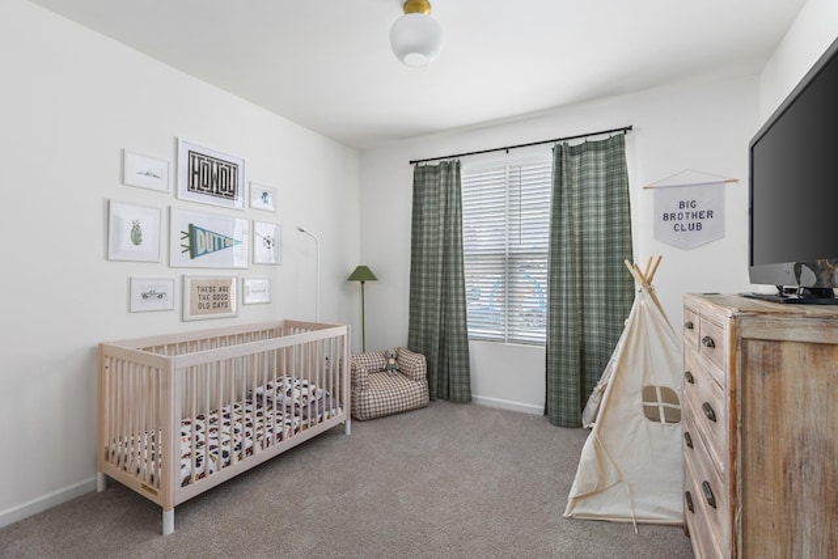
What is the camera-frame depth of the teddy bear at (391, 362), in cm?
368.9
